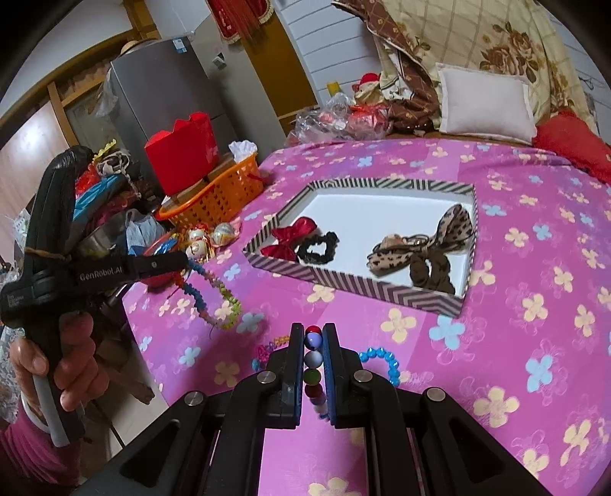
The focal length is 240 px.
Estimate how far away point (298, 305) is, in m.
0.30
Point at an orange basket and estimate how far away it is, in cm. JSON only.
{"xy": [219, 202], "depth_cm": 55.3}
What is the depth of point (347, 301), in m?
0.27
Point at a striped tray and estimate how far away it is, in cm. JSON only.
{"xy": [444, 303], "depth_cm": 19.7}
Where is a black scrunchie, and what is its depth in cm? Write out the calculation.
Pixel: (329, 238)
Edge pixels: (297, 255), (336, 245)
Size in pixels = √((336 − 297)² + (255 − 245)²) = 40 px
Actual size ≈ 6.3 cm
Distance = focal length × actual size / size in pixels = 240 × 6.3 / 40 = 37.8 cm
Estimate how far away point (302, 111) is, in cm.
82.9
